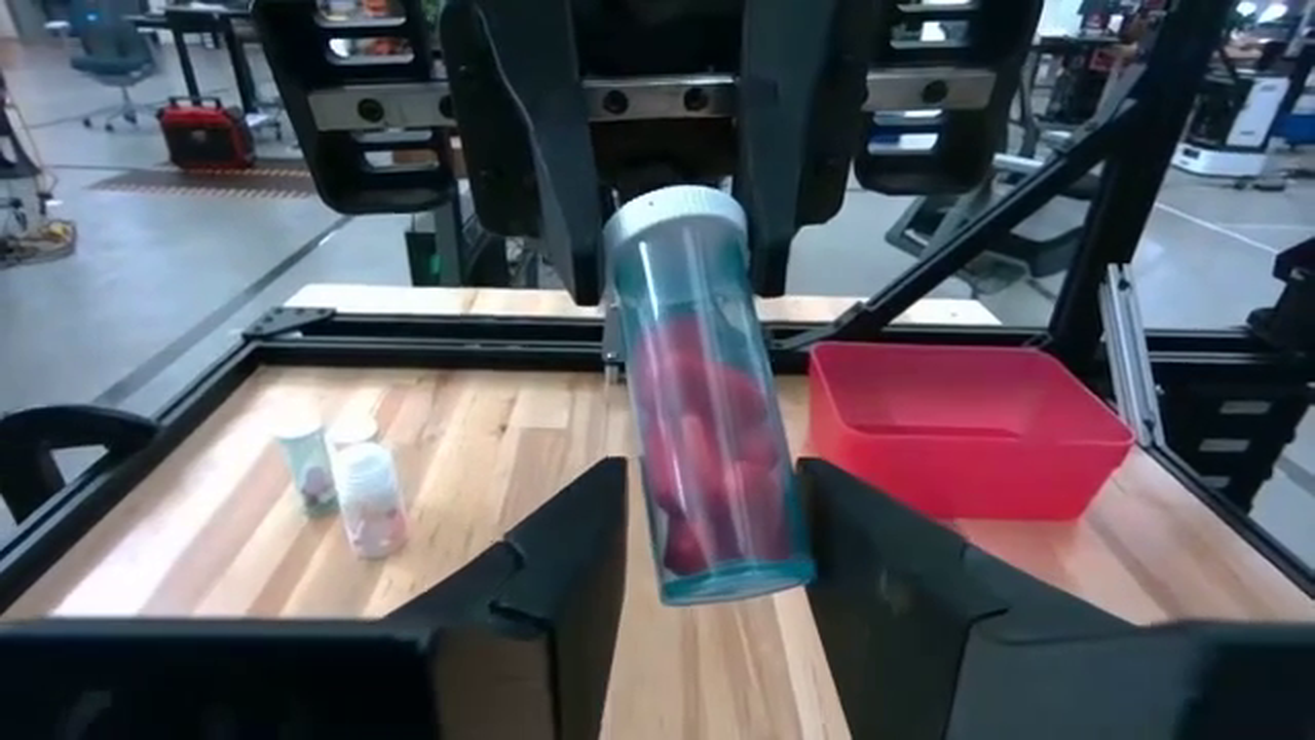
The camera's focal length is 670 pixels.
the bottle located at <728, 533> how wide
That'd be about 2.1 cm.
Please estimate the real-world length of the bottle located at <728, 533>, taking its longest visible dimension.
My estimate is 6.6 cm.
